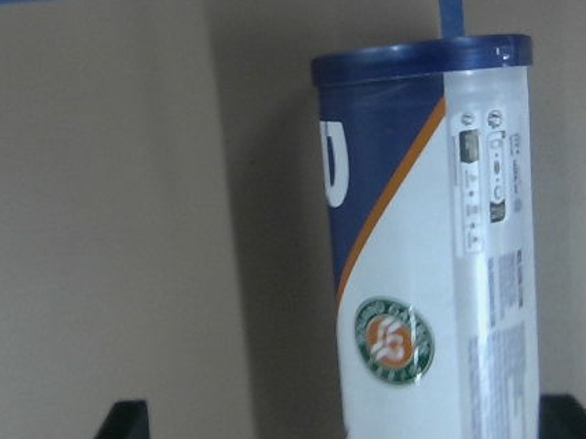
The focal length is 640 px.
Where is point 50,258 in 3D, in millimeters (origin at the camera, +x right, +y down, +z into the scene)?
(-100, 16, 264)

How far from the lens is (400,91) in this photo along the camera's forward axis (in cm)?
20.2

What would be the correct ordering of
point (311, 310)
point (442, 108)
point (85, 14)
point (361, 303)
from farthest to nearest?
point (311, 310)
point (85, 14)
point (361, 303)
point (442, 108)

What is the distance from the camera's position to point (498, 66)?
0.202 metres

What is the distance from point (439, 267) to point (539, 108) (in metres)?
0.108

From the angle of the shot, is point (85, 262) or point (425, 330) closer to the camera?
point (425, 330)

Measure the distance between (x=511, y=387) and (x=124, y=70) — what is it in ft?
0.616

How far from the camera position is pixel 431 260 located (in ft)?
0.689

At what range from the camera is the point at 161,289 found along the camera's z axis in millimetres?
271

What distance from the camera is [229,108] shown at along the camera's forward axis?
0.262m

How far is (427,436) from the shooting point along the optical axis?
0.223 metres

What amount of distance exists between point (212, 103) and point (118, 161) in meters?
0.045

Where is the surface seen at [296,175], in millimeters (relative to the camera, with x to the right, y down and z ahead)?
(1, -19, 269)

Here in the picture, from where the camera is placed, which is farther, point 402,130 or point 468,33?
point 468,33

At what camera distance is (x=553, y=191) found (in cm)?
28.1

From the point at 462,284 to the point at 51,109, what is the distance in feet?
0.564

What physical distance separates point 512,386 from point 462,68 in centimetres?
11.0

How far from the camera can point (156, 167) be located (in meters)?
0.263

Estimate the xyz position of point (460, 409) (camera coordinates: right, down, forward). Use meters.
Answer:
(0.056, 0.064, 0.219)

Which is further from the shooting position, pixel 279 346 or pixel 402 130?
pixel 279 346

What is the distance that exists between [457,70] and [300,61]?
0.267ft

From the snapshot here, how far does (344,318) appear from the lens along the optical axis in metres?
0.228

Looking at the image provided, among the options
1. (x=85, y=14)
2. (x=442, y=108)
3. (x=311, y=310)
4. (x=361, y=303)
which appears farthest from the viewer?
(x=311, y=310)
